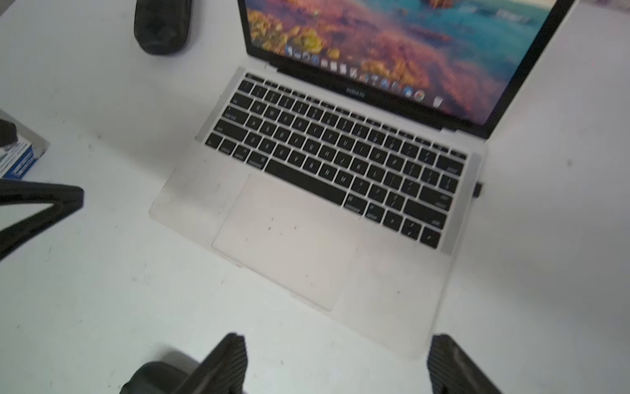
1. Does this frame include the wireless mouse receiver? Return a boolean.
true
